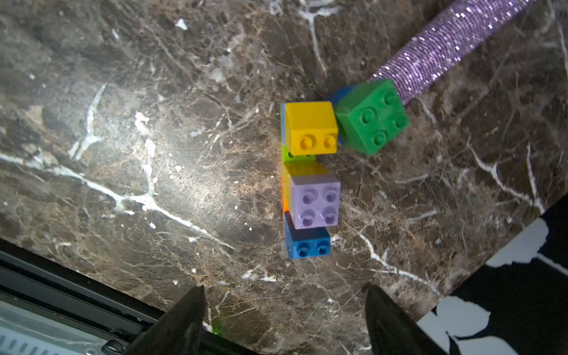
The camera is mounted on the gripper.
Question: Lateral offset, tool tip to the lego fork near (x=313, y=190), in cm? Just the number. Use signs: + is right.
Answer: +2.1

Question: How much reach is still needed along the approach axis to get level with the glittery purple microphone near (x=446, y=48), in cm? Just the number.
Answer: 12.0

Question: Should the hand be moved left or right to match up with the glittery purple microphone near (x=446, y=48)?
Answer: right

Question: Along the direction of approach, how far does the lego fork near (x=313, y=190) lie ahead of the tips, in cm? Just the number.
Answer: 5.6

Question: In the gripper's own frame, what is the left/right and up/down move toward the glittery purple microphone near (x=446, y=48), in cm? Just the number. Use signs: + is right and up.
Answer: +12.7, +10.6

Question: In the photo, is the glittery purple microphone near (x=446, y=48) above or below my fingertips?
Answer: above

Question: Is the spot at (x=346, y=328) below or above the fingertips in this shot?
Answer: below

